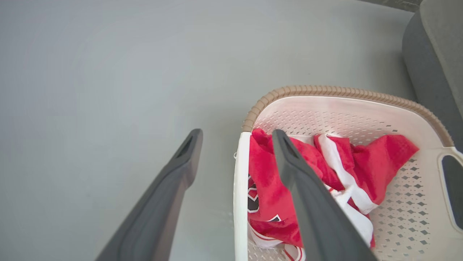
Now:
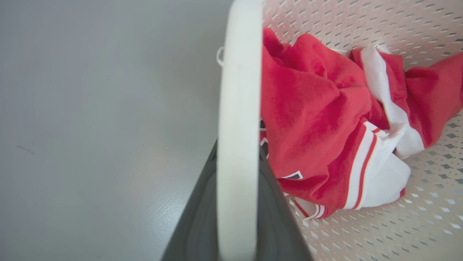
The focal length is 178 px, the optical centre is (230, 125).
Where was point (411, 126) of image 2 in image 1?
[358, 186]
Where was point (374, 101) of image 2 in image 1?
[330, 170]
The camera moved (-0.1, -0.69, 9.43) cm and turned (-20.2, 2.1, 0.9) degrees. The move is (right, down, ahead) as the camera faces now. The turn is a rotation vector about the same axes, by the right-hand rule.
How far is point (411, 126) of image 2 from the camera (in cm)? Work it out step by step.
Match in image 1: (358, 186)
Lens distortion: too large to triangulate
Depth ≈ 15.5 cm
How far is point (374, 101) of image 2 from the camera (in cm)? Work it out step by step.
Match in image 1: (330, 170)
Lens distortion: too large to triangulate
Depth ≈ 15.5 cm
